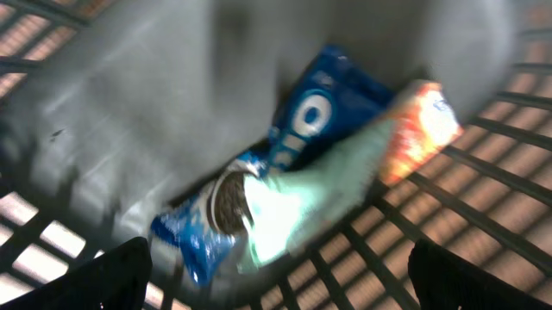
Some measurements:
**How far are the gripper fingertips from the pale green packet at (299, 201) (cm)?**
The gap is 9 cm.

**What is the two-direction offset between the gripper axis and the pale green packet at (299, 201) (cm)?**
Shift 1 cm to the right and 4 cm down.

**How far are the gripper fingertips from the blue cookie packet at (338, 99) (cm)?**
The gap is 13 cm.

